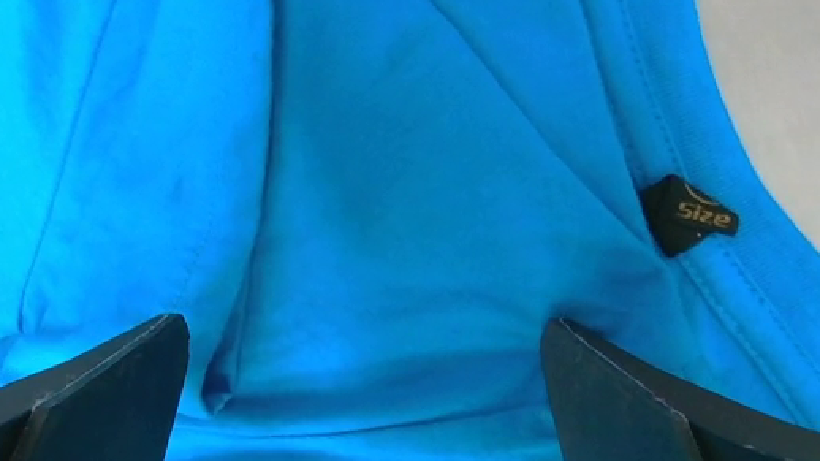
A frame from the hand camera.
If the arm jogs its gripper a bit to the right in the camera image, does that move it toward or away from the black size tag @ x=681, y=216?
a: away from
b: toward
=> b
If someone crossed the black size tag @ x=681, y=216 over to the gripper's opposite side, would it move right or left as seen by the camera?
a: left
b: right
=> a
